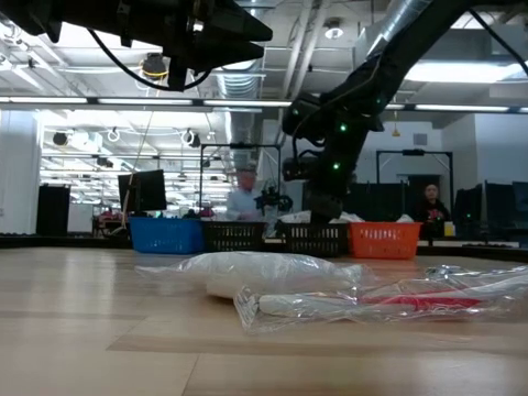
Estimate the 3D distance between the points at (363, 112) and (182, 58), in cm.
31.2
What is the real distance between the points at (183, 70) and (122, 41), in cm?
9.4
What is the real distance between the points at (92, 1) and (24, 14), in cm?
8.0
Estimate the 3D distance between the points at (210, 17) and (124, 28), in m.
0.09
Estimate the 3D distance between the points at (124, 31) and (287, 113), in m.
0.31
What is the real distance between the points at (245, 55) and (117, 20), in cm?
13.2
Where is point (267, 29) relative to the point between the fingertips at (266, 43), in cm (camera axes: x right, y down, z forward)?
0.0, -0.7, -1.7
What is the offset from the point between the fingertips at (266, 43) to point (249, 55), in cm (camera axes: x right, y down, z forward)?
-1.9, 1.0, 0.6
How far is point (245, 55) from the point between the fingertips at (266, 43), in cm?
2.5
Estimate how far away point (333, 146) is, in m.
0.55
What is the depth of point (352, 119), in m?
0.53
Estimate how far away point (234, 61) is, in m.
0.39
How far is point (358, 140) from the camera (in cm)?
53.8
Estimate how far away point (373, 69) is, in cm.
52.0
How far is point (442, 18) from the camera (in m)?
0.49
